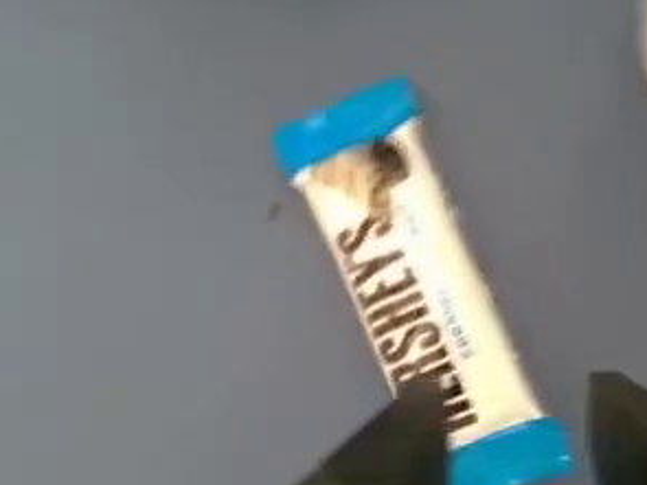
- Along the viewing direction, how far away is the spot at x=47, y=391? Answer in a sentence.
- Its depth is about 18.3 cm.
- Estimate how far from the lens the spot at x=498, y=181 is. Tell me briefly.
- 16.8 cm.
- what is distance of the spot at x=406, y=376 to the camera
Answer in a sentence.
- The depth is 15.6 cm.
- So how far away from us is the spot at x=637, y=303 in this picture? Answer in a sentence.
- It's about 15.5 cm away.
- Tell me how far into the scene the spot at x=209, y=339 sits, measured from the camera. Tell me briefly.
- Estimated at 17.7 cm.
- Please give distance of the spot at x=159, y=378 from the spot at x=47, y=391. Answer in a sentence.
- It comes to 2.8 cm.
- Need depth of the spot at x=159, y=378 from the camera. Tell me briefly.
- Around 17.7 cm.
